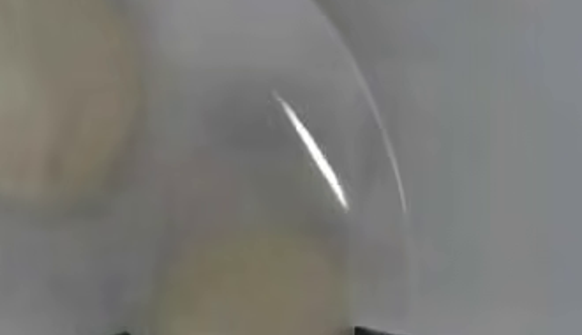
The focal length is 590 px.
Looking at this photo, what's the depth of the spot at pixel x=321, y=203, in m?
0.245 m

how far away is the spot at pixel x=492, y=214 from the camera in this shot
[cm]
30.6 cm

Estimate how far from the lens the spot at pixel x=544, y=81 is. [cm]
32.2 cm

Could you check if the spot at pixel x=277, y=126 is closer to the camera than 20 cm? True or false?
false

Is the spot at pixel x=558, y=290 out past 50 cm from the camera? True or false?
false

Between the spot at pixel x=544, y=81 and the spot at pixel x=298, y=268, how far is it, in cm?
16.8 cm

